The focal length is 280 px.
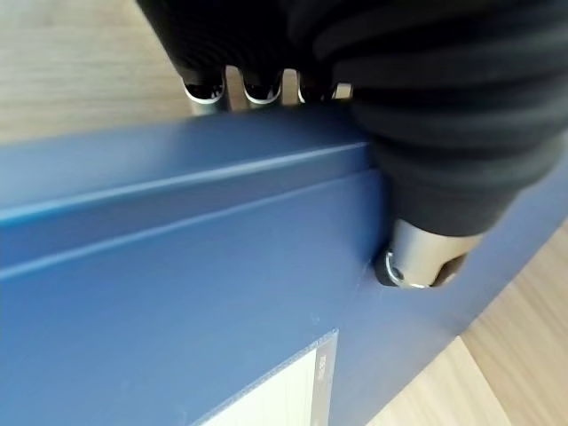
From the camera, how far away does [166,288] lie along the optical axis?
0.061 meters

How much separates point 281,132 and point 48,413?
3.29 inches

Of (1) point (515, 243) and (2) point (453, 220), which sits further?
(1) point (515, 243)

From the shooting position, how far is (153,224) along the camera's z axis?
53 millimetres

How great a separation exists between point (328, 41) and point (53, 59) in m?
0.126

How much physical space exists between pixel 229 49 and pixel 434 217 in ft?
0.214

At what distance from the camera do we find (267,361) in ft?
0.318

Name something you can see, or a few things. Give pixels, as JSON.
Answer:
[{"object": "blue folder", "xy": [178, 292]}]

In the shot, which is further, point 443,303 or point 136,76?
point 443,303

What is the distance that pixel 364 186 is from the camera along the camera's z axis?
0.073m

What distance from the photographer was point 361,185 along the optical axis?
2.86 inches

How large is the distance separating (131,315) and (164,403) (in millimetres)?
38

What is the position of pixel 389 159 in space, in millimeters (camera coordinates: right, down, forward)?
(23, -16, 65)

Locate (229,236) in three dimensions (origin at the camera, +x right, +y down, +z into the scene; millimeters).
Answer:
(-14, 2, 62)

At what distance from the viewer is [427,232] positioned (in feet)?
0.241

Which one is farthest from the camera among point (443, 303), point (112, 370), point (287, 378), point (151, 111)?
point (443, 303)

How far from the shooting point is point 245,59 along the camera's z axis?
70 millimetres

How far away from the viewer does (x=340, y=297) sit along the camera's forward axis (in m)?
0.100
